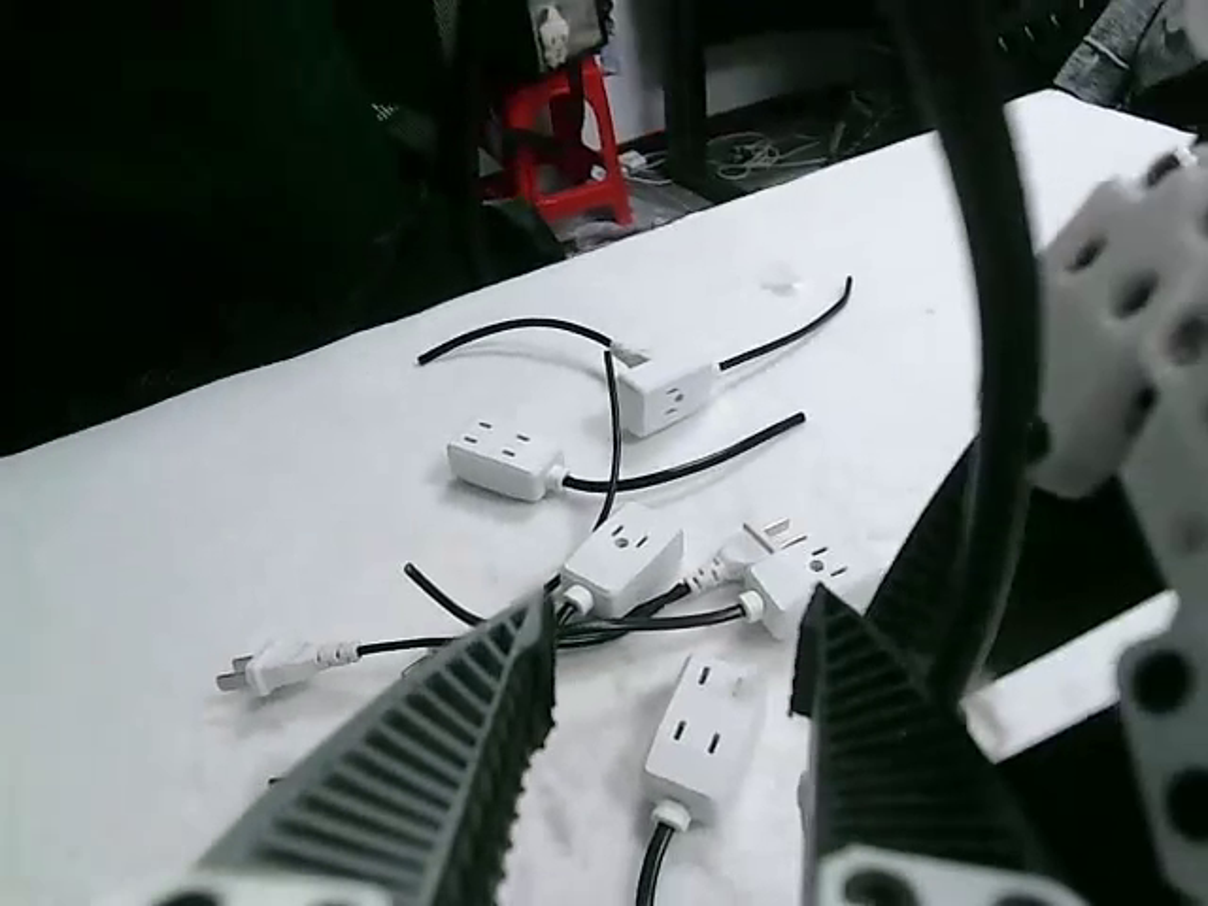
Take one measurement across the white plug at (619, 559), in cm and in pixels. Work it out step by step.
Real size ≈ 3.4 cm
Edges: (593, 533), (653, 593)
Apparent size = √((653 - 593)² + (593 - 533)²) = 85 px
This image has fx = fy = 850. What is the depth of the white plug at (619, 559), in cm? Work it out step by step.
Distance = focal length × real size / apparent size = 850 × 3.4 / 85 = 34.0 cm
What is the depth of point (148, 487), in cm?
42.5
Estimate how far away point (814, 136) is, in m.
2.35
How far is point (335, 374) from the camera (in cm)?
48.9
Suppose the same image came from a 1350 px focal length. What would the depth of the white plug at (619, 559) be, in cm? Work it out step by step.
Distance = focal length × real size / apparent size = 1350 × 3.4 / 85 = 54.0 cm
